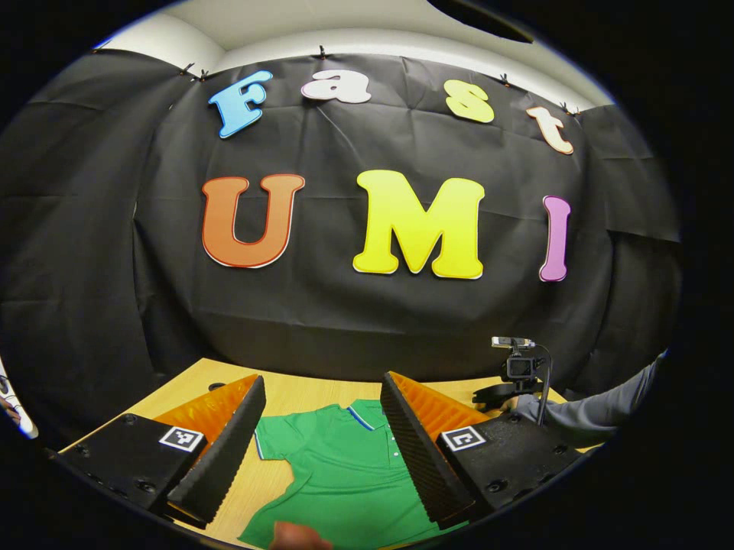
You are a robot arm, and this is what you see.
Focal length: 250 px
Depth estimate for the point at <384, 441>, please. No need to be exact.
=> 14 inches.
Depth estimate for the point at <337, 166>, please. No need to be exact.
=> 24 inches.
Depth estimate for the point at <144, 250>, please. No need to be exact.
=> 21 inches.
Depth estimate for the point at <332, 255>, please. No need to be exact.
=> 24 inches.
Depth estimate for the point at <447, 166>, please. No need to be exact.
=> 24 inches.
